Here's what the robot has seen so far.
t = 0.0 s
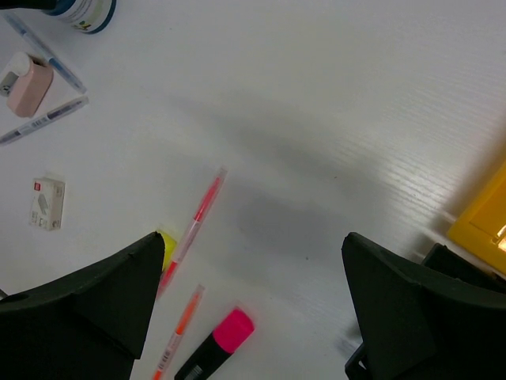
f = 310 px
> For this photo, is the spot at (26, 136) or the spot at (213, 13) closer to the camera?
the spot at (213, 13)
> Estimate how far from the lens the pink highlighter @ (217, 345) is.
roughly 283 mm
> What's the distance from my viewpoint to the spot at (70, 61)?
roughly 334 mm
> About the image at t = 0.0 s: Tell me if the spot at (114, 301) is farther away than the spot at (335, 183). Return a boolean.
false
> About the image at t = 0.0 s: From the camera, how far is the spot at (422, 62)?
roughly 232 mm
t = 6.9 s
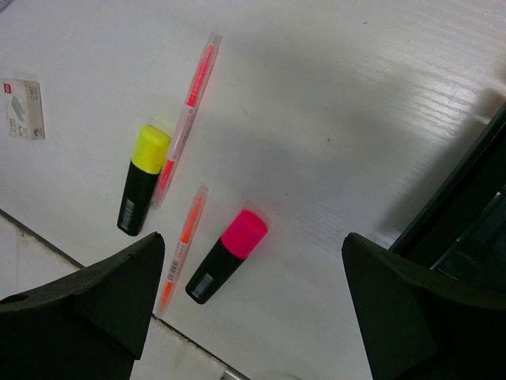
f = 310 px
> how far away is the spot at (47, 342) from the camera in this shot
roughly 65 mm
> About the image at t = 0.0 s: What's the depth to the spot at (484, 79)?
roughly 220 mm
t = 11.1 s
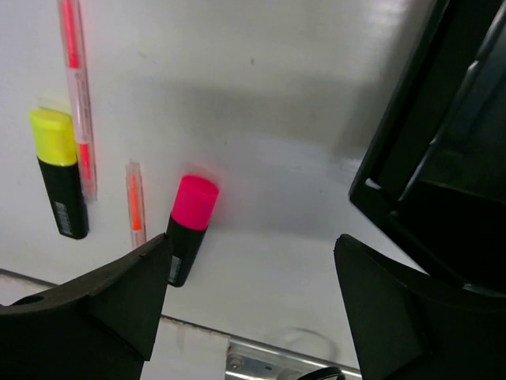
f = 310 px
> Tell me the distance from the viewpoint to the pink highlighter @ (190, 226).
roughly 211 mm
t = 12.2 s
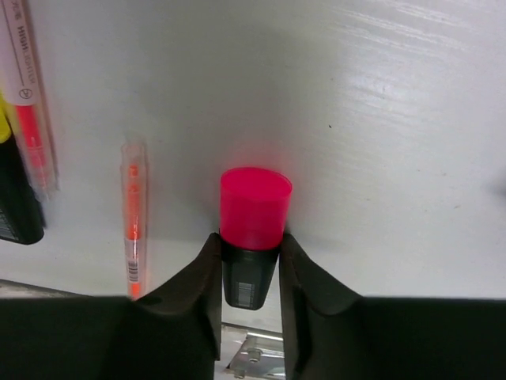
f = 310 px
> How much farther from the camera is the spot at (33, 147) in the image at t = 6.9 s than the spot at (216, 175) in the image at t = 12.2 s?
199 mm
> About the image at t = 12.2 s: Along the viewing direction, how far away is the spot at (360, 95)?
roughly 93 mm
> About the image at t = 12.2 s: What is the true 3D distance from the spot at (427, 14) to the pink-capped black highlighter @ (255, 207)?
roughly 74 mm
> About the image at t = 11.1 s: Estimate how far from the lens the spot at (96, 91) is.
roughly 192 mm
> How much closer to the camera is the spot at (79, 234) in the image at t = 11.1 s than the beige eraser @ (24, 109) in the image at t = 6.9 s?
42 mm
